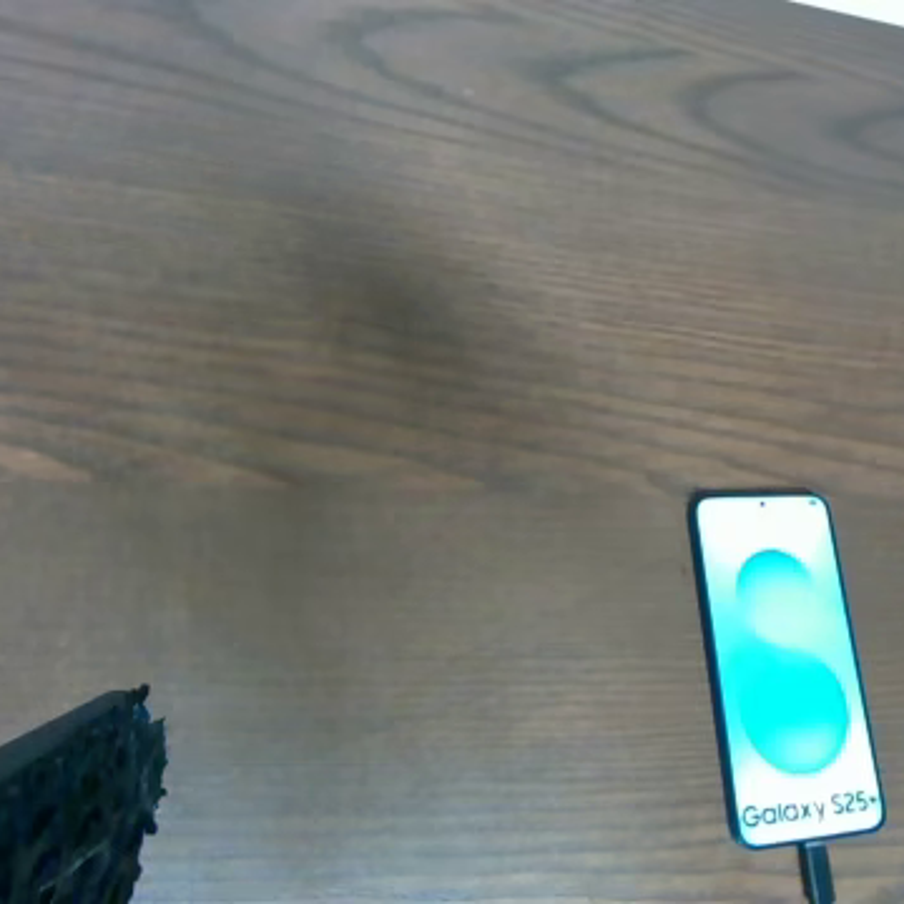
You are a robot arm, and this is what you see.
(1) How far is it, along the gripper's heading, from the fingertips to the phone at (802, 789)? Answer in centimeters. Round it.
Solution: Close to 19 cm.
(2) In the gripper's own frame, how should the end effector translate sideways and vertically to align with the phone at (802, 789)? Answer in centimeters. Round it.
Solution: Go 11 cm to the right and 22 cm down.
